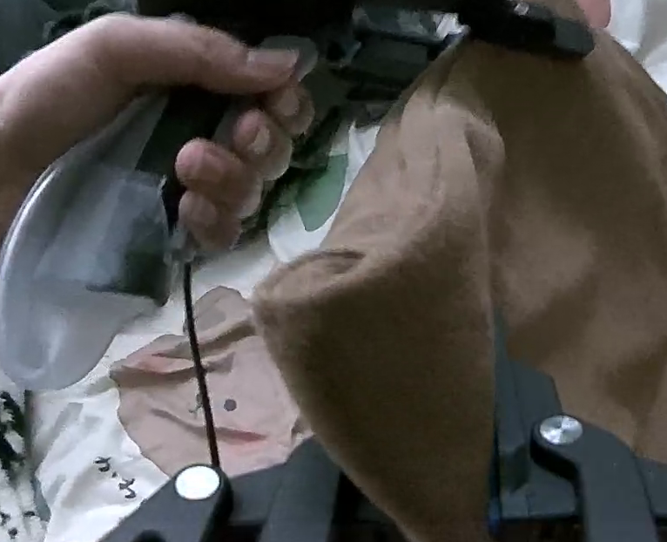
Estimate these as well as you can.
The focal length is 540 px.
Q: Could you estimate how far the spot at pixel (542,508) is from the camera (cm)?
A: 6.7 cm
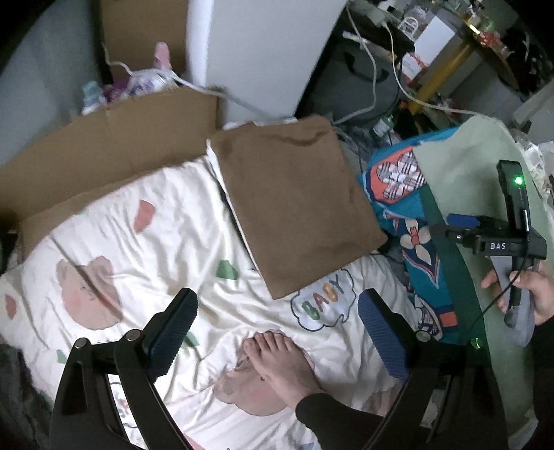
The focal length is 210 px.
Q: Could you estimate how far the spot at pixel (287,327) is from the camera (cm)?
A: 40.5 cm
